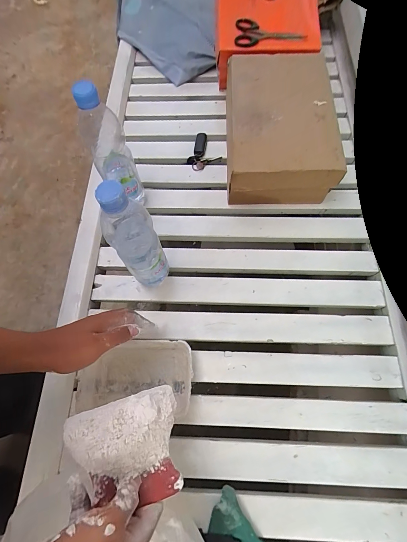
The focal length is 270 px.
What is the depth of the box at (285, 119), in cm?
56.7
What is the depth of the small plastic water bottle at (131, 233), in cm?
40.0
